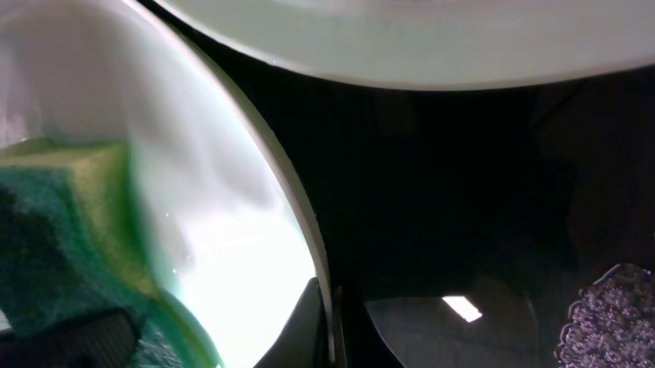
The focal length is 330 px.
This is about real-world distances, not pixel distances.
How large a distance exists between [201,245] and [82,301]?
44 millimetres

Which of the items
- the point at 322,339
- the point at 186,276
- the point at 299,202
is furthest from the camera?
the point at 186,276

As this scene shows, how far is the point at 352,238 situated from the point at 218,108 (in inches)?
2.13

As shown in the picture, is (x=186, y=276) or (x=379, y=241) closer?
(x=379, y=241)

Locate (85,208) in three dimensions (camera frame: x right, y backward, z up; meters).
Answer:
(-0.081, -0.111, -0.009)

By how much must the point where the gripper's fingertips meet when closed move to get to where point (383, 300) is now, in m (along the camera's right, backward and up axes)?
(0.018, -0.006, -0.001)

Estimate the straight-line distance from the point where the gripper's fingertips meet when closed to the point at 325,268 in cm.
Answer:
1.0

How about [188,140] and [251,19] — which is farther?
[188,140]

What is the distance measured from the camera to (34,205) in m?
0.107

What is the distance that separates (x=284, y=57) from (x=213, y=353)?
11.7 cm

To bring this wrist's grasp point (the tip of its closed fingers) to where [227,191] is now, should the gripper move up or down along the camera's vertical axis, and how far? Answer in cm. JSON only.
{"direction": "up", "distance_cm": 3.2}

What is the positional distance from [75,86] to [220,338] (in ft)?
0.347

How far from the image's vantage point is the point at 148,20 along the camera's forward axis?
92 mm

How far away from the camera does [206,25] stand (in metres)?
0.085

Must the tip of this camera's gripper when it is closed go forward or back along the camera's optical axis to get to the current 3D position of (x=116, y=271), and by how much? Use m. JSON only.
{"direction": "forward", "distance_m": 0.026}

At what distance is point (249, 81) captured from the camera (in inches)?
3.69

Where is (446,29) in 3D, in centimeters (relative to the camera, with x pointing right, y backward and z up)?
(2.6, -7.1, 3.3)

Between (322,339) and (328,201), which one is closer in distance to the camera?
(322,339)

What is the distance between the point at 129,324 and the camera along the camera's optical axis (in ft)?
0.384

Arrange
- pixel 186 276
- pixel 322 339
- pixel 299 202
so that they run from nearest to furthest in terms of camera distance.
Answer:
pixel 322 339
pixel 299 202
pixel 186 276

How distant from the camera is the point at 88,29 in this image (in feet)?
0.331

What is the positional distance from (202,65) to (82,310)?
9.3cm

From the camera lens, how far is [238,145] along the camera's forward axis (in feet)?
0.317

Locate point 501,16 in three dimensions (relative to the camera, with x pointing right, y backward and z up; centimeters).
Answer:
(3.6, -6.7, 3.4)

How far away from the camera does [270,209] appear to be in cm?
10.1

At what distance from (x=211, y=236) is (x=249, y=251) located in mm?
15

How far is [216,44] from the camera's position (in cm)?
9.1
